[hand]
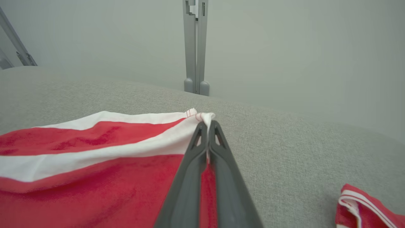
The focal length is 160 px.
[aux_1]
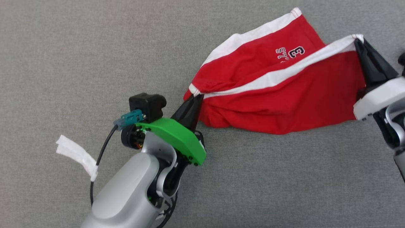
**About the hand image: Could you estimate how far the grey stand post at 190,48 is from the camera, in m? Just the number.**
0.567

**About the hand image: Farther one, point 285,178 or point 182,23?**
point 182,23

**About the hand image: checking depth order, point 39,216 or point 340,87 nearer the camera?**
point 39,216

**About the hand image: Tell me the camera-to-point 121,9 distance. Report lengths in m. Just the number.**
0.544

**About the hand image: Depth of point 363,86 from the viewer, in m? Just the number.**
0.483

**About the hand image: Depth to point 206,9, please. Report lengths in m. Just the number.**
0.478

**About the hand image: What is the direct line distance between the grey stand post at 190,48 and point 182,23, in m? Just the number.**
0.082

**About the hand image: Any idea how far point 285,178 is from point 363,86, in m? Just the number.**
0.527

